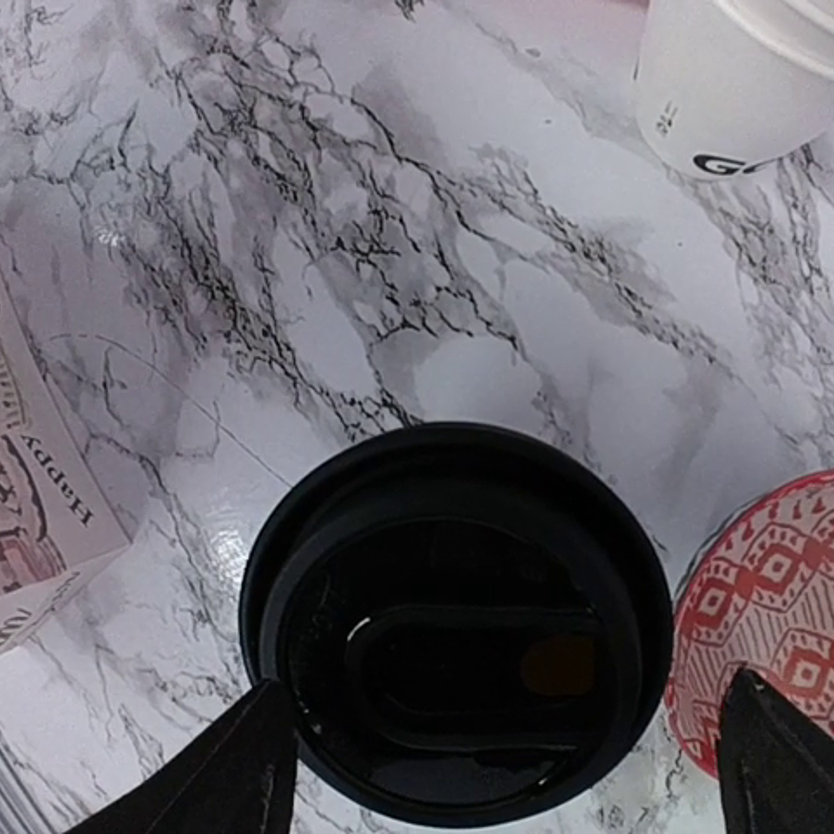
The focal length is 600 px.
The pink plate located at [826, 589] is to the right of the end effector, true? Yes or no?
yes

Teleop check — nudging the hand 6cm forward, would it still be short of the pink plate? Yes or no?
yes

